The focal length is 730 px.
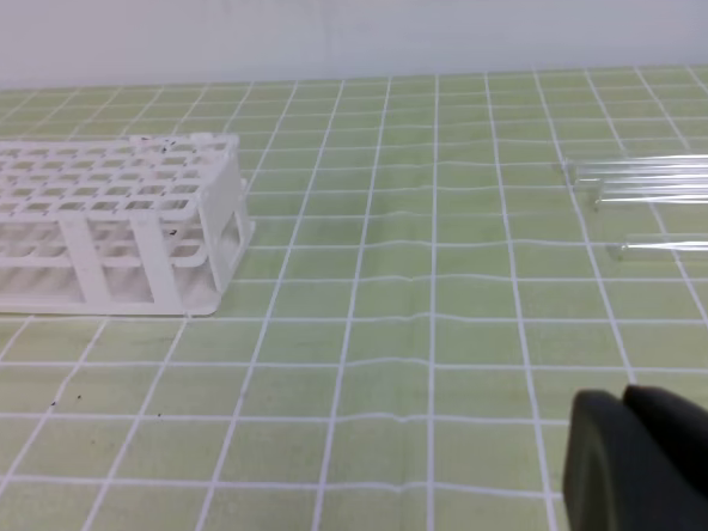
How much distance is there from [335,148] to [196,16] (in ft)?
0.87

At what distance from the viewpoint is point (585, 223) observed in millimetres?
476

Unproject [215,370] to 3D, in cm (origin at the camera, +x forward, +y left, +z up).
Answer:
(37.7, 7.2, -5.5)

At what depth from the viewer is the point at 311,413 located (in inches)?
13.55

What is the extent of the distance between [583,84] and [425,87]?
146 mm

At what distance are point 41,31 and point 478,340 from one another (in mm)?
630

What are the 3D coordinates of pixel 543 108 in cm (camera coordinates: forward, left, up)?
(64.8, -16.6, 13.7)

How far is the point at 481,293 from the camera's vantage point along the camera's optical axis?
0.42 metres

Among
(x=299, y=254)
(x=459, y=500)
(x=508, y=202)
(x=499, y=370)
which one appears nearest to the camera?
(x=459, y=500)

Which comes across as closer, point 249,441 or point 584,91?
point 249,441

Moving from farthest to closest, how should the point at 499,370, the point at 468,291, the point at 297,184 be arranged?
the point at 297,184, the point at 468,291, the point at 499,370

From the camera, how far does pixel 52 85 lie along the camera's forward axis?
791mm

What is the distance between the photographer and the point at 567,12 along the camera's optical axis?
0.72 m

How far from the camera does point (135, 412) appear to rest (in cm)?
35.4

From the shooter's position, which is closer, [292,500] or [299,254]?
[292,500]

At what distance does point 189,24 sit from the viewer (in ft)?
2.50

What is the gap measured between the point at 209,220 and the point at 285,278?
63 mm

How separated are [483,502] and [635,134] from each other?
0.39 metres

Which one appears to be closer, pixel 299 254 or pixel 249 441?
pixel 249 441

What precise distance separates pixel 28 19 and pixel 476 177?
1.726 feet

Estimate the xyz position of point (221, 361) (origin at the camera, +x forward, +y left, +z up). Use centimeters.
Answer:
(38.2, 7.0, -5.1)

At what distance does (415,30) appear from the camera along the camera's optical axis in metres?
0.74

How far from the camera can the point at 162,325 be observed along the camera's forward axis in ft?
1.36
